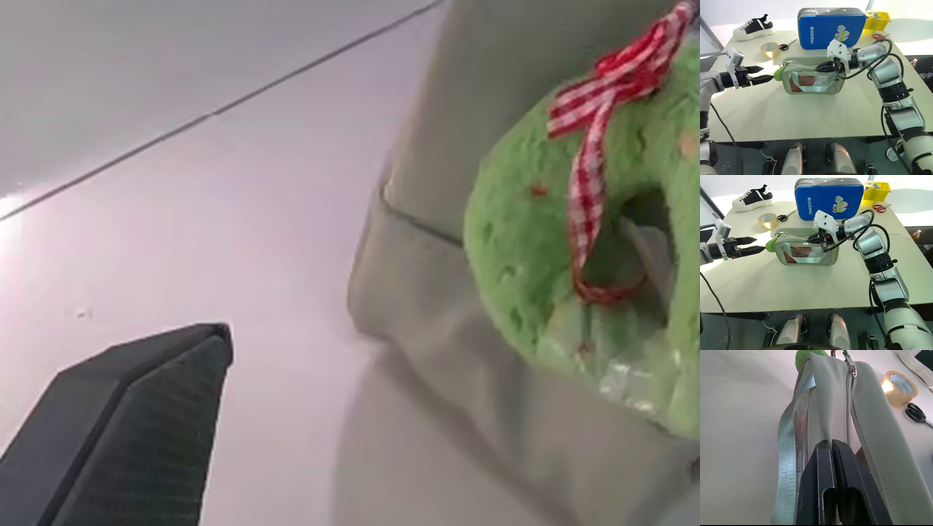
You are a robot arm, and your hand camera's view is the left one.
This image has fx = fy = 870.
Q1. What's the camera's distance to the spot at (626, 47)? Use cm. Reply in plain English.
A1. The z-distance from the camera to the spot at (626, 47) is 13 cm.

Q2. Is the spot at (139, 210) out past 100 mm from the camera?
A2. yes

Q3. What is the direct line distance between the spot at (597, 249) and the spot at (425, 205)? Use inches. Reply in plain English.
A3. The Euclidean distance from the spot at (597, 249) to the spot at (425, 205) measures 2 in.

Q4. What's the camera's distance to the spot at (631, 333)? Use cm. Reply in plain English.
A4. Seen from the camera, the spot at (631, 333) lies at a depth of 13 cm.

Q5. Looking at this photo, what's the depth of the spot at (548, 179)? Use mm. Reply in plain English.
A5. In camera coordinates, the spot at (548, 179) has a depth of 131 mm.

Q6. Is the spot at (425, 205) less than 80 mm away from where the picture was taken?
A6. no

